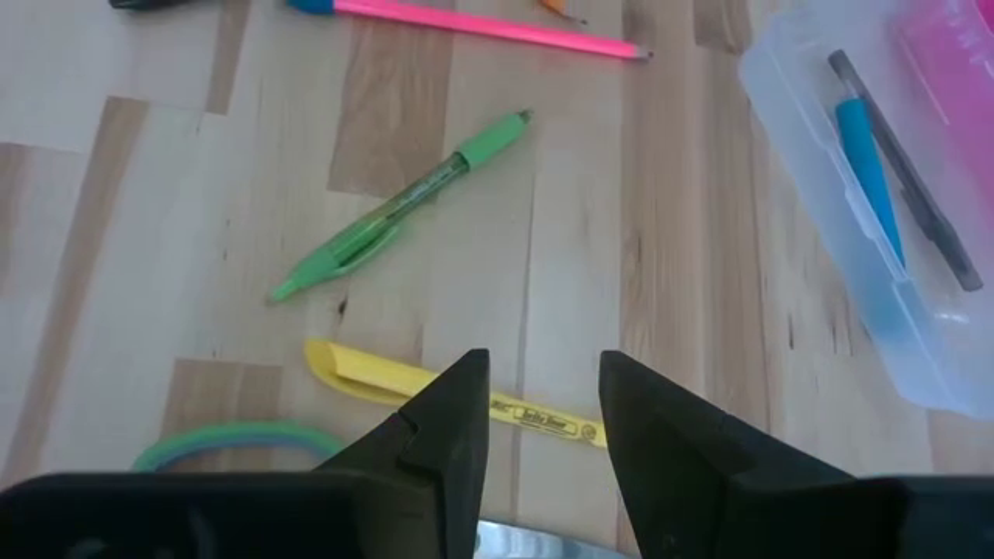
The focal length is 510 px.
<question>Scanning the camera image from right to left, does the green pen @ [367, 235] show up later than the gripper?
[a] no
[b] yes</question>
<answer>b</answer>
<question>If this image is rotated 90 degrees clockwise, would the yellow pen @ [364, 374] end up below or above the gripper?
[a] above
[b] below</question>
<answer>a</answer>
